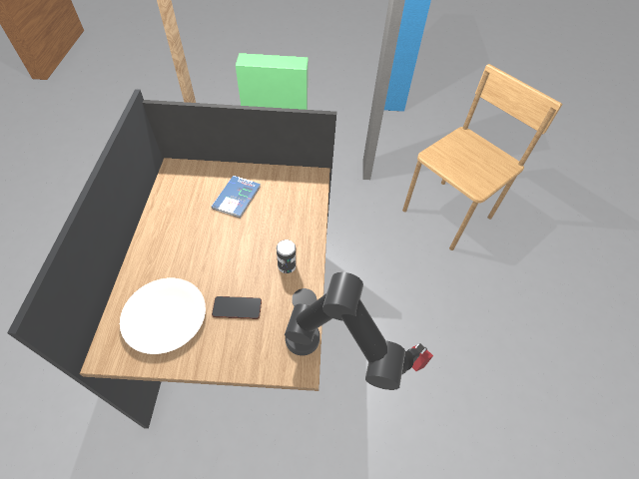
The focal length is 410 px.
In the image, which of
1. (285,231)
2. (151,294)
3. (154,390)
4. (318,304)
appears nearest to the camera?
(318,304)

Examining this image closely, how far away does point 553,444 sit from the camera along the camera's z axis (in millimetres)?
1847

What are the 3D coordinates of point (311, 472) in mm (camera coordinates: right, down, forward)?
(-36, 987, 1749)

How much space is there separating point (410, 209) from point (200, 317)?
1.673 metres

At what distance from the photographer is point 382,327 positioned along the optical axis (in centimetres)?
214.7

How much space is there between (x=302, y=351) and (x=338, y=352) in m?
0.829

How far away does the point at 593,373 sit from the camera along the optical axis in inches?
80.46

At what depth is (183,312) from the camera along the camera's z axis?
53.88 inches

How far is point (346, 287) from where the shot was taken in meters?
1.004

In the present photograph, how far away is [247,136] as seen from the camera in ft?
5.495

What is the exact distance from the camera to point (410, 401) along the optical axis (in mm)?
1934

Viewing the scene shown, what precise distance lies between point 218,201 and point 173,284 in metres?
0.397

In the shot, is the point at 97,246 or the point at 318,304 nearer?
the point at 318,304

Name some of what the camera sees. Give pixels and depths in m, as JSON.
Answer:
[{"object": "phone", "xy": [237, 307], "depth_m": 1.381}, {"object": "book", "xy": [236, 197], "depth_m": 1.660}, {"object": "plate", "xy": [162, 315], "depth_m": 1.360}, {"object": "can", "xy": [286, 256], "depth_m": 1.384}]

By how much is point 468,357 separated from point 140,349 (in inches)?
60.86

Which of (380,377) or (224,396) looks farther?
(224,396)

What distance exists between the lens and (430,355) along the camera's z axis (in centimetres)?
119.0

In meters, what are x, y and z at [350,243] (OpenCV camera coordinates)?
(0.187, 0.027, 2.454)
